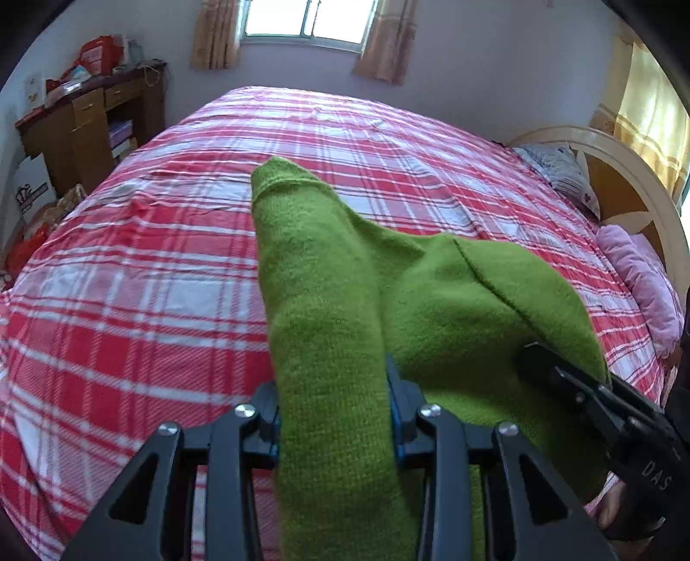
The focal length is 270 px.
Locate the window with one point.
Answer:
(308,19)

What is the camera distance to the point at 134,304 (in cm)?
16.9

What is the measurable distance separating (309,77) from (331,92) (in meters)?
0.220

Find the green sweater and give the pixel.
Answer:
(431, 311)

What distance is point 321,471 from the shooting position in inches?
2.60

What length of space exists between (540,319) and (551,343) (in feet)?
0.044

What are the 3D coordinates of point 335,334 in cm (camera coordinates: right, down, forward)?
(0.0, 1.5, 9.5)

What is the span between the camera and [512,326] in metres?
0.109

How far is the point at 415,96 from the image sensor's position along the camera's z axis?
1629 mm

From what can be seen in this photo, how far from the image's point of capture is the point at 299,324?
9.5cm

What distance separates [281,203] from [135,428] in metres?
0.174

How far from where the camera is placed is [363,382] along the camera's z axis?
86mm

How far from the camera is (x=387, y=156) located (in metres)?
0.488

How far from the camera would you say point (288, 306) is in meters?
0.101

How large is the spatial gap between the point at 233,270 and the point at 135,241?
0.397 ft

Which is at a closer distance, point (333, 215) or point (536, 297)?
point (536, 297)

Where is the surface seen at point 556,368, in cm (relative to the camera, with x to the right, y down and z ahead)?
(10.2, 3.4, 8.7)

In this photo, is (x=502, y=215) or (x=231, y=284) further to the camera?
(x=502, y=215)

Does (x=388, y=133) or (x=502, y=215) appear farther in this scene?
(x=388, y=133)
